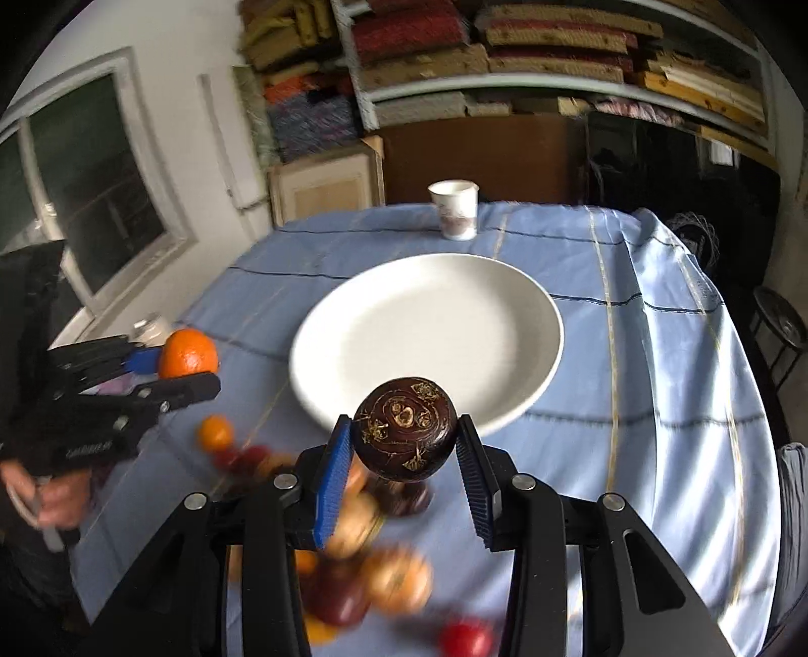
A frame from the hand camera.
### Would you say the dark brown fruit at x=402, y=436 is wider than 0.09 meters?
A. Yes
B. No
B

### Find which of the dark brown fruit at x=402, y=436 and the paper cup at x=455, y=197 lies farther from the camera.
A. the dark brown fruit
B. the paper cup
B

